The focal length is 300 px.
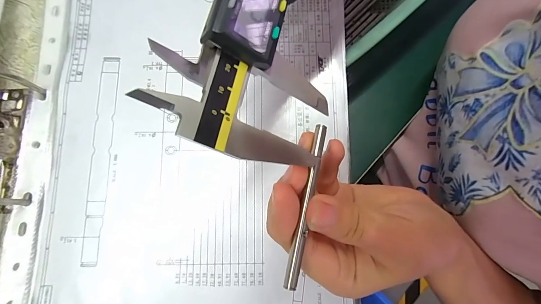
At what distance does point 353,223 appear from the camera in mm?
146

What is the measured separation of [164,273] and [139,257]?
0.020m

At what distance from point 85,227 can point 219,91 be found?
15.7cm

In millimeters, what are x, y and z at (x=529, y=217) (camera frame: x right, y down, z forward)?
(165, 42, 188)

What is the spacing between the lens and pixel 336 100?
226mm

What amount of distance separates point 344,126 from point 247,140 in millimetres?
123

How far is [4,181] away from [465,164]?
13.42 inches

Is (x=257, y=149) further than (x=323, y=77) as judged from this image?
No

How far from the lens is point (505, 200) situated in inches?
7.88

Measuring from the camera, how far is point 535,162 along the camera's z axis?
0.599 feet

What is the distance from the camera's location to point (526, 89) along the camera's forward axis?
0.189 meters

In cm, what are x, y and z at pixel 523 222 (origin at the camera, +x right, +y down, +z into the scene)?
(16.4, 4.5, 19.1)

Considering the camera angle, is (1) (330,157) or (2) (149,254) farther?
(2) (149,254)

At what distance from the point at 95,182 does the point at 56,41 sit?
11.6 centimetres

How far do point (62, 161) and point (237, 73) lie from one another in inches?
6.63

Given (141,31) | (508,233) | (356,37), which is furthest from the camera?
(356,37)

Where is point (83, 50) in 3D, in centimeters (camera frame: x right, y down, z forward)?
(-14.4, -7.9, 22.9)

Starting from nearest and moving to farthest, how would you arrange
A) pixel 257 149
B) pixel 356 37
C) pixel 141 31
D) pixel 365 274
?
1. pixel 257 149
2. pixel 365 274
3. pixel 141 31
4. pixel 356 37

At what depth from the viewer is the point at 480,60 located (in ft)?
0.696

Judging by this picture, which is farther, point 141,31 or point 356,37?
point 356,37

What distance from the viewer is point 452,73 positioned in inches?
9.42

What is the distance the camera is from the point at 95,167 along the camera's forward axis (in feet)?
0.698

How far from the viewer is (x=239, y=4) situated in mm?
115
